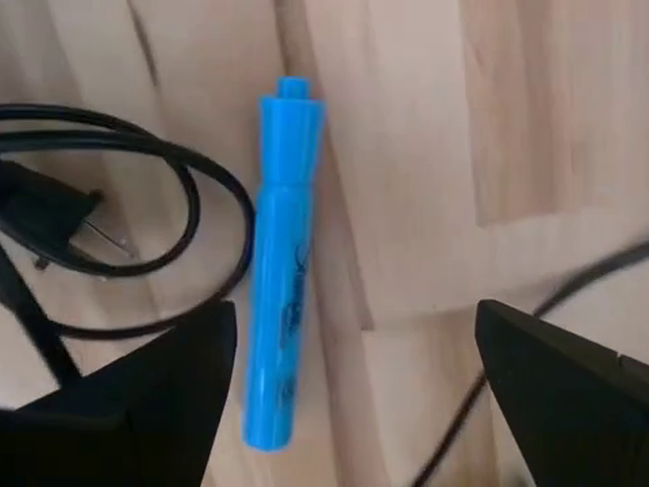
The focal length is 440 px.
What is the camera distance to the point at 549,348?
0.078 meters

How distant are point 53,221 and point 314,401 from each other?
10.8 centimetres

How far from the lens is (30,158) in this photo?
12.7cm

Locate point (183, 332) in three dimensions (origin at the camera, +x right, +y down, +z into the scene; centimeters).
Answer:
(-2.8, 1.7, 8.5)

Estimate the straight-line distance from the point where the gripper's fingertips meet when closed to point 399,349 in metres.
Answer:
0.059

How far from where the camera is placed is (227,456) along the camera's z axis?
0.170 m

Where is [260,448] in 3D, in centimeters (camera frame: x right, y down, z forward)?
(-2.2, 7.1, 15.0)

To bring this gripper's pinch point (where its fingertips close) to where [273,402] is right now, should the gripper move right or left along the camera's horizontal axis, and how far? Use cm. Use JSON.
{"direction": "left", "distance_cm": 2.6}

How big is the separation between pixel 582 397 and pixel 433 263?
0.276 ft

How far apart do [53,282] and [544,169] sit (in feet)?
0.543

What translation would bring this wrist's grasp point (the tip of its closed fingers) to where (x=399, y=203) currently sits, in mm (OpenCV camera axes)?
(15, -33, 36)

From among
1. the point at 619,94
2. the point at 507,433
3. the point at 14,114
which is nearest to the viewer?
the point at 14,114

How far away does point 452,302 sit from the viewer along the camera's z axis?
6.23 inches

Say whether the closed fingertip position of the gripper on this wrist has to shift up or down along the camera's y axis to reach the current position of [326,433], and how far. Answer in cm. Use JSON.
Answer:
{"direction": "down", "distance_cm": 5.5}

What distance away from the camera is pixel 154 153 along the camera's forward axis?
11.6 centimetres

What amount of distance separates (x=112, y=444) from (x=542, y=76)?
5.81 inches

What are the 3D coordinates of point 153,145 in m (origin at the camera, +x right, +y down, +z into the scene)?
(-0.045, -0.026, 0.115)

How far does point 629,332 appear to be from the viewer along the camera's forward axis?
0.169 m

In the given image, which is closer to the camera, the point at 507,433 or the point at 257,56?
the point at 257,56

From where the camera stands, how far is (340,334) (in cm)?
15.8

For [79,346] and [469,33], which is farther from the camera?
[79,346]

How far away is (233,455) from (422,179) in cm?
12.7

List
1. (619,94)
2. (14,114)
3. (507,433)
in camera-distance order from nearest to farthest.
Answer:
(14,114) → (619,94) → (507,433)

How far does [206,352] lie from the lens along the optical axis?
0.274 feet

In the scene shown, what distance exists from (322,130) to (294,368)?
0.078m

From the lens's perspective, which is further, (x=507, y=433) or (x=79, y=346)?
(x=507, y=433)

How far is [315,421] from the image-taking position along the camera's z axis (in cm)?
16.9
